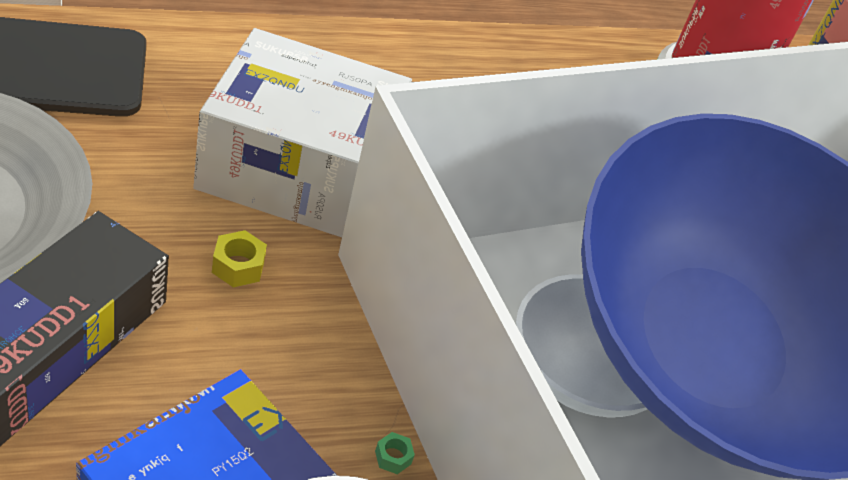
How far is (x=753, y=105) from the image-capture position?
650 millimetres

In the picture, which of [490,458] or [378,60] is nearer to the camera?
[490,458]

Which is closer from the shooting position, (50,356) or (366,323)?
(50,356)

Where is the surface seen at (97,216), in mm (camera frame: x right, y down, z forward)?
(-161, -12, 550)

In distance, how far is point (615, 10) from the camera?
222.5 centimetres

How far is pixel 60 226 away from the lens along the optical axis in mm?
567

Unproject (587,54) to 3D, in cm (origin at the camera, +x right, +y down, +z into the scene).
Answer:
(11.7, -13.3, 79.8)

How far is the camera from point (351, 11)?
2040mm

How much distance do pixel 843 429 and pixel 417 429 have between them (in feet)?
0.683

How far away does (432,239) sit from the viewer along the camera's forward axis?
1.626 feet

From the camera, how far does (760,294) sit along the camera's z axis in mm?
602

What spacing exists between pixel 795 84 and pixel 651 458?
242 mm

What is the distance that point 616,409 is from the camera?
544 mm

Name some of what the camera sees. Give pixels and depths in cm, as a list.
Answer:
- bowl (728, 288): 59.8 cm

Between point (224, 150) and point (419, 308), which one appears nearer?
point (419, 308)

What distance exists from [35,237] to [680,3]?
1.935 metres

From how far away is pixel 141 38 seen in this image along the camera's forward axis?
69.6 centimetres

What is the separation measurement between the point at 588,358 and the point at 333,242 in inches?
6.04
